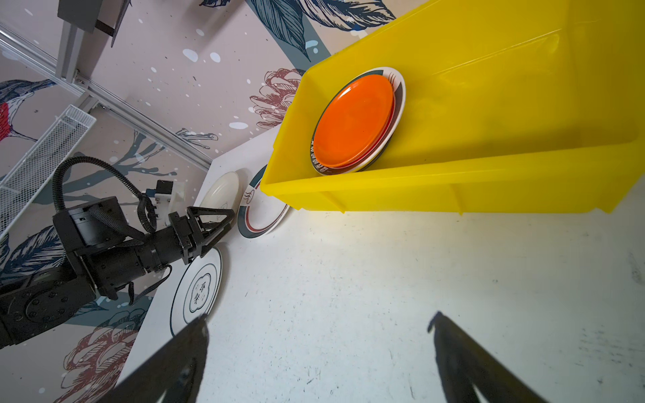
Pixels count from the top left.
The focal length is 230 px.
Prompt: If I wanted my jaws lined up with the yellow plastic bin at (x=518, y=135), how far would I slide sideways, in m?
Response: Right 0.214 metres.

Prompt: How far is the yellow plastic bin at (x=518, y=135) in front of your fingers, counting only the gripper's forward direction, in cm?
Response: 18.1 centimetres.

